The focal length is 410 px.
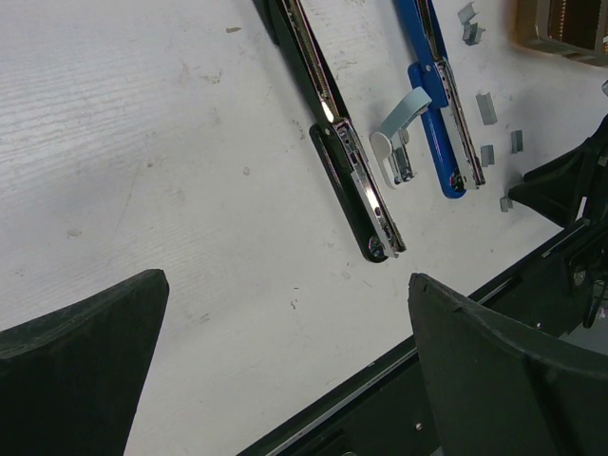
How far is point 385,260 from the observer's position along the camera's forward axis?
42.0cm

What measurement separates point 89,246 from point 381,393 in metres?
0.334

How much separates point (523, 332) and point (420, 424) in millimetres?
458

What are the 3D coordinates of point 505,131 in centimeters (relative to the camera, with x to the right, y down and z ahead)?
(24.3, -11.6, 49.5)

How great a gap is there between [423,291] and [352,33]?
31.1cm

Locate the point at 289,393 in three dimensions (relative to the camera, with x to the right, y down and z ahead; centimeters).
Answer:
(-1.4, 16.1, 39.5)

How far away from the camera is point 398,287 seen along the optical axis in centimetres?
44.5

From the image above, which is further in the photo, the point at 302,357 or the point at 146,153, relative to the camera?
the point at 302,357

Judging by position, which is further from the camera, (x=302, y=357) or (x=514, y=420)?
(x=302, y=357)

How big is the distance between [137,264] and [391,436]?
1.140 ft

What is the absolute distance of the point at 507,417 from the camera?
7.7cm

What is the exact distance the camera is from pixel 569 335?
24.86 inches

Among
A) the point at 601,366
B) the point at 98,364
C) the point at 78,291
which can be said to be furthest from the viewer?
the point at 78,291

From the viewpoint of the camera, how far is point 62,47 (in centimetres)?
26.9

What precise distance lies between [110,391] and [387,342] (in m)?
0.380

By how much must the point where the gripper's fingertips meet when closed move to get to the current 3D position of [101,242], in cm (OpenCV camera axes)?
(-14.1, -0.8, 14.7)

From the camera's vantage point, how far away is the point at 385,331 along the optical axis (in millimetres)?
444

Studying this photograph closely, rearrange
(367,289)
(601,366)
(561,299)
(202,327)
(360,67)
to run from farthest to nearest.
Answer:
1. (561,299)
2. (367,289)
3. (360,67)
4. (202,327)
5. (601,366)

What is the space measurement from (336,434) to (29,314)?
31.0cm

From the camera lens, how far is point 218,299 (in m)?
0.347

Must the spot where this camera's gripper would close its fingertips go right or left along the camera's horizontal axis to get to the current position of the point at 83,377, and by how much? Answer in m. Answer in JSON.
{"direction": "left", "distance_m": 0.044}

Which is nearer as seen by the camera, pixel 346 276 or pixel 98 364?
pixel 98 364

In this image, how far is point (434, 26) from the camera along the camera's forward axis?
0.386 metres

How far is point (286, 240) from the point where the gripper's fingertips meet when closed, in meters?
0.221

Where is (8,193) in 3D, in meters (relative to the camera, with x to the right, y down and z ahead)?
(-0.193, -0.023, 0.265)

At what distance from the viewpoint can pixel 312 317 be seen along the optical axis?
1.296 ft

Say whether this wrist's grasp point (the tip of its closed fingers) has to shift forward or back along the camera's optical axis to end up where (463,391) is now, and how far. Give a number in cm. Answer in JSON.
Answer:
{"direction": "back", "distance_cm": 5.0}
